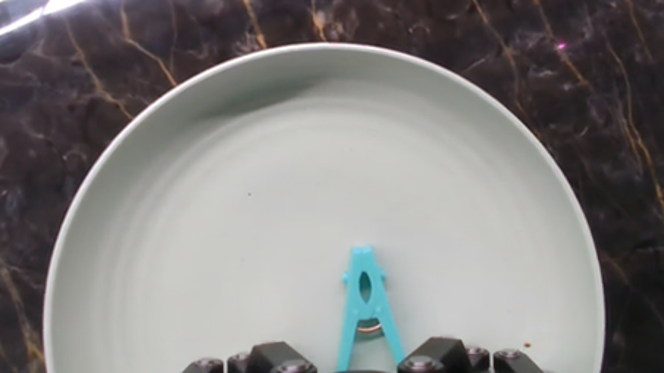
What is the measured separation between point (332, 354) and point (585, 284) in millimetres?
100

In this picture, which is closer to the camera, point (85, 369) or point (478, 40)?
point (85, 369)

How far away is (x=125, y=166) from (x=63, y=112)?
0.04 metres

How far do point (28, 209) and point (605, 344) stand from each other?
235 millimetres

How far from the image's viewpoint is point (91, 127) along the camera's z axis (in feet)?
0.87

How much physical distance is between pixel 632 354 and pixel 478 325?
67 mm

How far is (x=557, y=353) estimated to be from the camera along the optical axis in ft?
0.83

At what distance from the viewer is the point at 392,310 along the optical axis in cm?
26.4

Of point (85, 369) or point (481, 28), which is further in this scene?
point (481, 28)

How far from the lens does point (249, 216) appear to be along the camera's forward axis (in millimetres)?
262

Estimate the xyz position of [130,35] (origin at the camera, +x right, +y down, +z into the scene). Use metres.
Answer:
(-0.080, -0.060, 0.266)

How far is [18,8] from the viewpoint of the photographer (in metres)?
0.26

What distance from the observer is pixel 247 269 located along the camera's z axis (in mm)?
262

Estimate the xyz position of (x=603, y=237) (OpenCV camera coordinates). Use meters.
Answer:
(0.112, 0.021, 0.270)

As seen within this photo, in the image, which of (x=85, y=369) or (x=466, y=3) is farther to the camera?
(x=466, y=3)

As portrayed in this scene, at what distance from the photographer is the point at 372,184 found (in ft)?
0.86

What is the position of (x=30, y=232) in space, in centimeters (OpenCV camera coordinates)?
(-11.6, 1.8, 26.4)

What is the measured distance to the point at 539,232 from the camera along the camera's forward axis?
0.26 m

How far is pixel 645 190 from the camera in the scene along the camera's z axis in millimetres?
271

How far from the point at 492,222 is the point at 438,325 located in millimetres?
46

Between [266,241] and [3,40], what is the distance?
0.420 ft
